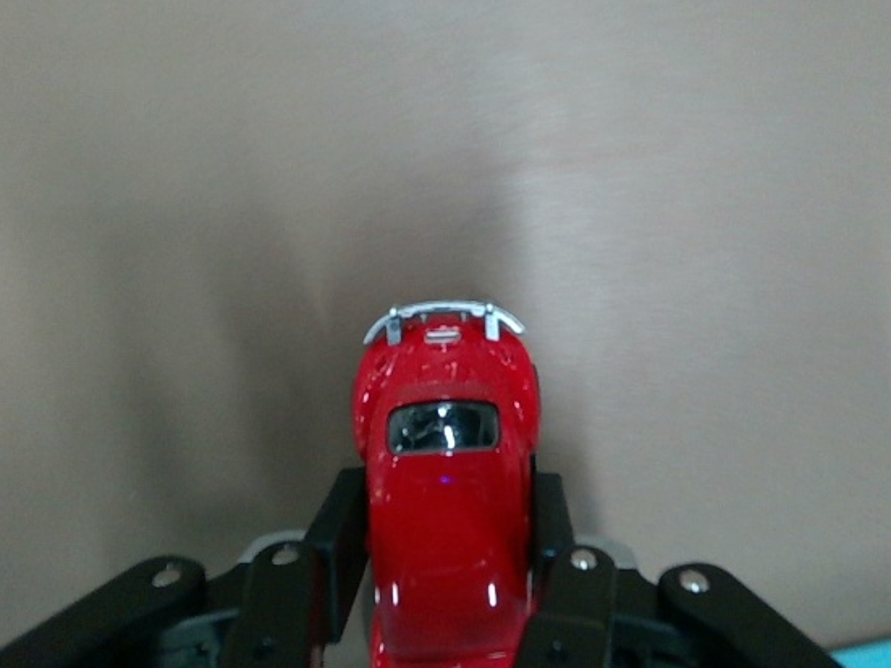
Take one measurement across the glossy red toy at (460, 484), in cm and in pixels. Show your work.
Actual span ≈ 3.5 cm
Edges: (367, 484), (531, 484)
Apparent span = 531 - 367 = 164 px
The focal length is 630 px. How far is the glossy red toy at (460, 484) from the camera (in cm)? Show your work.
Depth = focal length * actual span / apparent span = 630 * 3.5 / 164 = 13.4 cm
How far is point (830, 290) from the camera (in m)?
0.180
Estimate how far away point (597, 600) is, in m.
0.104
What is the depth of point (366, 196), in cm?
16.4
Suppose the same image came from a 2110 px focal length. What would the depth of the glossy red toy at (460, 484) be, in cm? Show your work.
Depth = focal length * actual span / apparent span = 2110 * 3.5 / 164 = 45.0 cm
